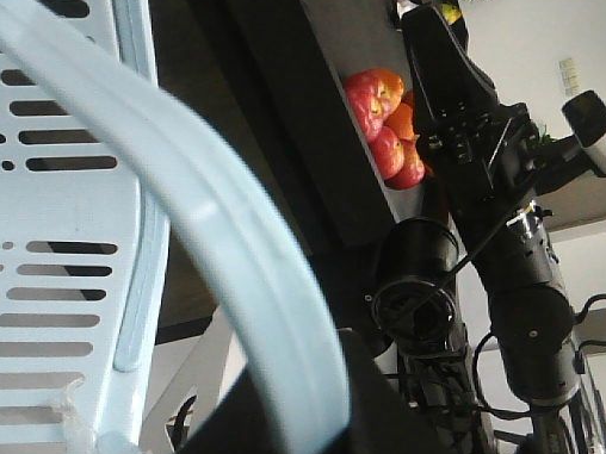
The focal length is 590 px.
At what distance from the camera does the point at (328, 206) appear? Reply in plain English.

The camera is separated from the point at (328, 206) by 99.0 cm.

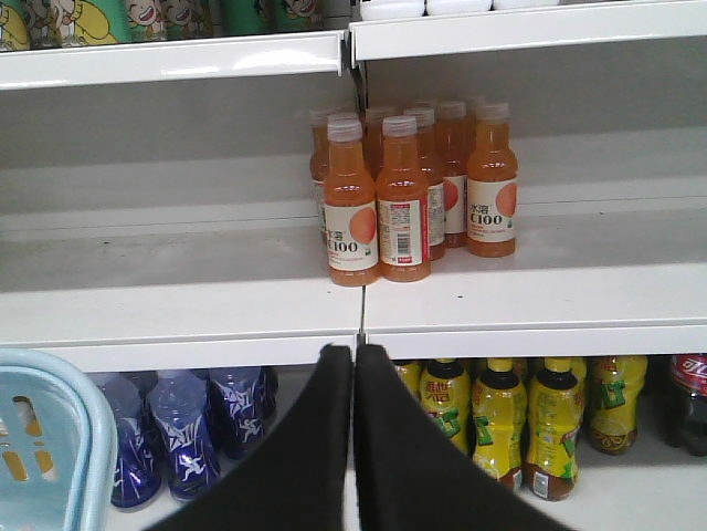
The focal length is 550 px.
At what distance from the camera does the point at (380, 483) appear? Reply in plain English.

The camera is separated from the point at (380, 483) by 6.9 cm.

